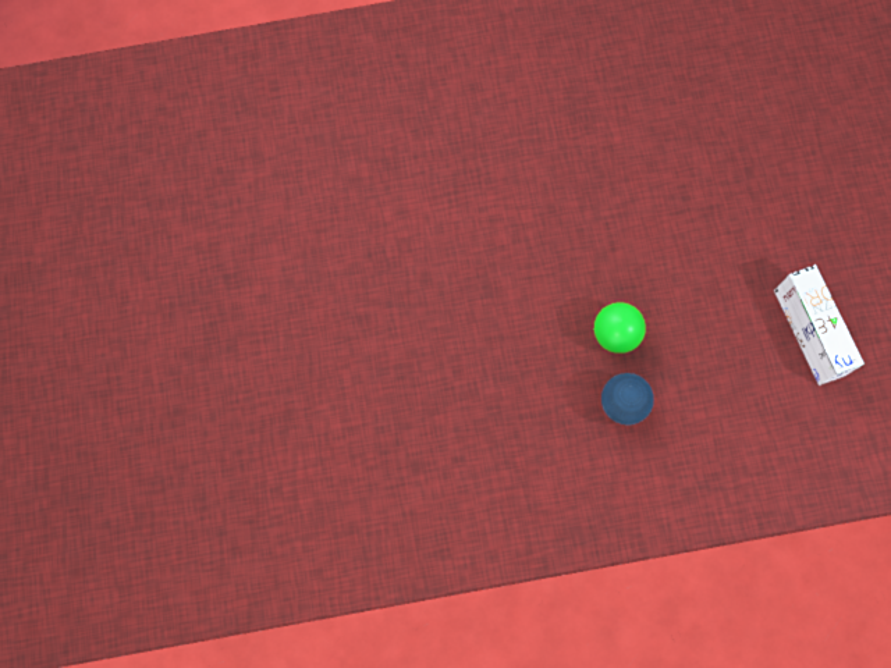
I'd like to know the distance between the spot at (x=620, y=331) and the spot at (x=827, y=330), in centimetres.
approximately 16.8 cm
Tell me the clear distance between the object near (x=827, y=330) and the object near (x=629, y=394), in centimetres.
approximately 14.0 cm
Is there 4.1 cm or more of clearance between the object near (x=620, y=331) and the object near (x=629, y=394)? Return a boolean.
false
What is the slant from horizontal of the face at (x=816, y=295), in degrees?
approximately 0 deg
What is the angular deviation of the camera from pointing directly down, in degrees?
approximately 16 deg
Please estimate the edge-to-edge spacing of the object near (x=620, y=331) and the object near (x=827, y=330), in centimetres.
approximately 12.3 cm
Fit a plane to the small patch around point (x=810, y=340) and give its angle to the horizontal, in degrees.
approximately 90 deg
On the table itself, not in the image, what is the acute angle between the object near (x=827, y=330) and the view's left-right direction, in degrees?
approximately 70 deg
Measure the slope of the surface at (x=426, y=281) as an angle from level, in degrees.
approximately 0 deg
